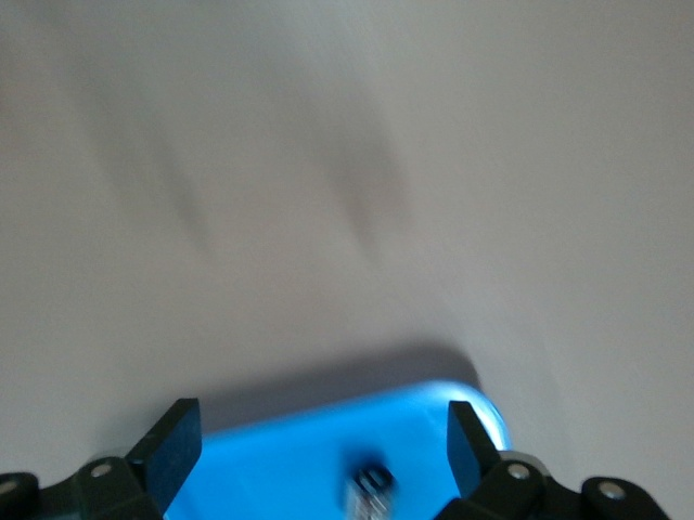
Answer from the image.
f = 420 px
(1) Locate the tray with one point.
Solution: (270, 470)
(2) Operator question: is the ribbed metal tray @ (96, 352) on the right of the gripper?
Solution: can't see any ribbed metal tray
